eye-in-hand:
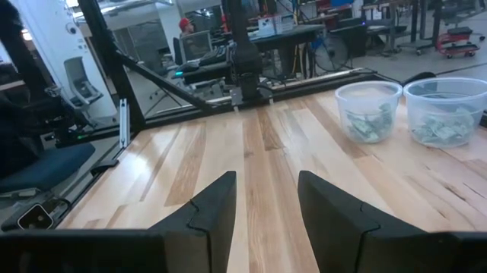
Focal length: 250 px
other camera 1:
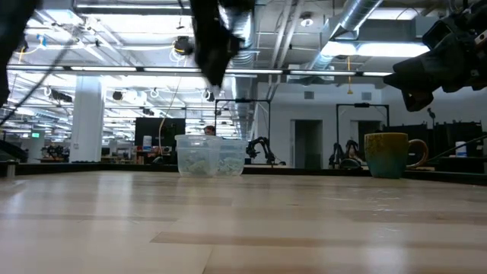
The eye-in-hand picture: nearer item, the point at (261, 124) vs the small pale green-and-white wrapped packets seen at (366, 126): The small pale green-and-white wrapped packets seen at (366, 126).
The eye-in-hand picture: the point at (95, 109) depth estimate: 138.5in.
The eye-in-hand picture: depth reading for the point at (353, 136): 17.4in.
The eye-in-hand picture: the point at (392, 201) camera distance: 11.9in.
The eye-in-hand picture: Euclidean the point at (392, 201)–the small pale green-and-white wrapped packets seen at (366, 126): 5.8in.
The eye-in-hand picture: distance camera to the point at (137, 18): 159.8in.
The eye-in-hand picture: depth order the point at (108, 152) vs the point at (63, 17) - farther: The point at (63, 17).
